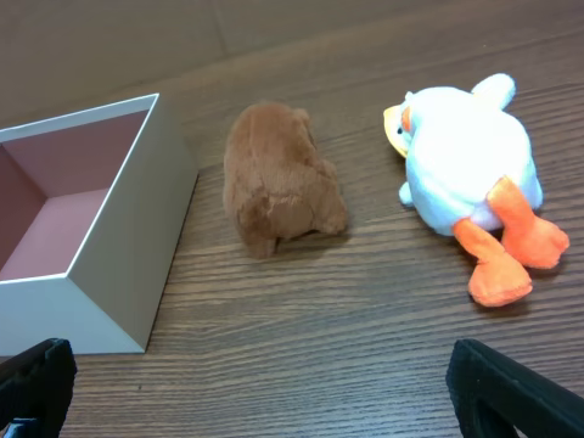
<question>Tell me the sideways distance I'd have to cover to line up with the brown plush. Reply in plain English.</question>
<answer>Roughly 16 mm right.</answer>
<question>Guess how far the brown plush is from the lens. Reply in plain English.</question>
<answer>Roughly 257 mm.</answer>
